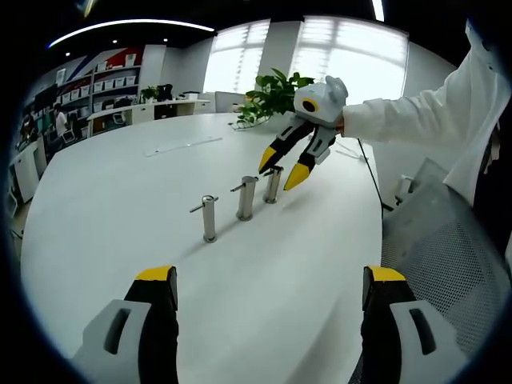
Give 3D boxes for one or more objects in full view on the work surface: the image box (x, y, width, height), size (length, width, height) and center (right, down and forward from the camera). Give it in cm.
1. metal cylinder with pin: [190, 195, 28, 48], [2.9, 1.0, 6.4], [-6.1, 3.6, 19.2] cm

